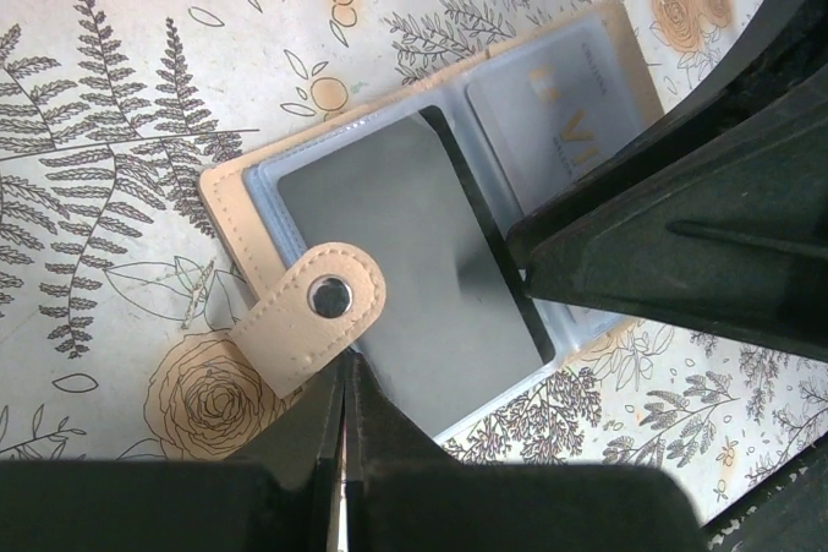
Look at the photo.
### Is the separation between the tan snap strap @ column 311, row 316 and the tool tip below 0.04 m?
Yes

